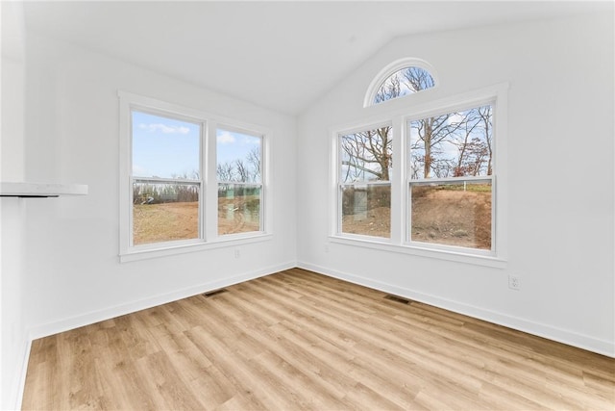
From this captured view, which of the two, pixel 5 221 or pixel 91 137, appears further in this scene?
pixel 91 137

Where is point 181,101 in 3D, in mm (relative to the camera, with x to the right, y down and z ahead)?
(-1490, -1224, 3191)

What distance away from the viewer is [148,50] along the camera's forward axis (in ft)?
8.84

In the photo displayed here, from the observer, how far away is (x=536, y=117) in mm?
2398

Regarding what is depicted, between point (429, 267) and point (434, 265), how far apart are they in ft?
0.23

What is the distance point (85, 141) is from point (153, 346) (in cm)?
196

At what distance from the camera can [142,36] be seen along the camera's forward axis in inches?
99.7

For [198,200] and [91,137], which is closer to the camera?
[91,137]

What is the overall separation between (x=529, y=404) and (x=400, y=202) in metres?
2.13

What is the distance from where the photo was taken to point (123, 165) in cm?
276

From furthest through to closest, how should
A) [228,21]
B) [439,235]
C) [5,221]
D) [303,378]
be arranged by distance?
[439,235] → [228,21] → [303,378] → [5,221]

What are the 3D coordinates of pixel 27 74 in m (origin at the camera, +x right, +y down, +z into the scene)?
(-2.34, -1.09, 2.26)

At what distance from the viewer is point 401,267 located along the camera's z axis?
10.9 ft

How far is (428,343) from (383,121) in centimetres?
257

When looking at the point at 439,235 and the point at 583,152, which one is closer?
the point at 583,152

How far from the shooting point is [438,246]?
10.2 ft

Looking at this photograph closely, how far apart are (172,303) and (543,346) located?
3.57m

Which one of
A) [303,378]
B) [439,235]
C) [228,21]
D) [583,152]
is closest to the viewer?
[303,378]

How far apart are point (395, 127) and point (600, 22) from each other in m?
1.80

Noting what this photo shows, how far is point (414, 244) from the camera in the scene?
3.30 metres

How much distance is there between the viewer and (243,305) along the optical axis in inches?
119

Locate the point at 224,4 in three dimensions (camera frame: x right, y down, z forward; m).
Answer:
(-0.74, -1.79, 2.42)

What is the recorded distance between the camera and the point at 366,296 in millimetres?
3283
